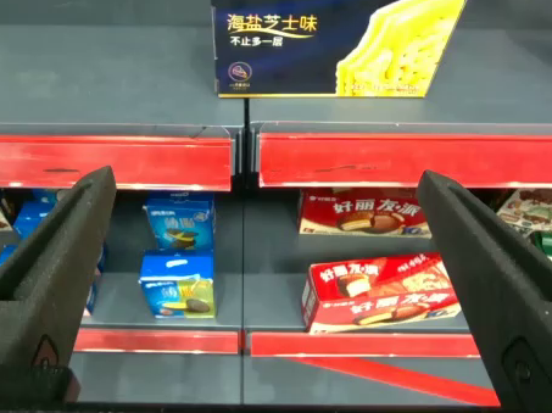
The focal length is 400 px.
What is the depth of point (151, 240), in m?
0.660
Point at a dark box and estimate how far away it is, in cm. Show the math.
Location: (341, 35)
Edge pixels: (213, 35), (450, 35)
Size in pixels = 450 - 213 = 237 px
Actual size ≈ 14.9 cm
Depth = focal length × actual size / size in pixels = 400 × 14.9 / 237 = 25.1 cm
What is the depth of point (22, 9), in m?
0.377
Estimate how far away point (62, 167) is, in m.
0.279
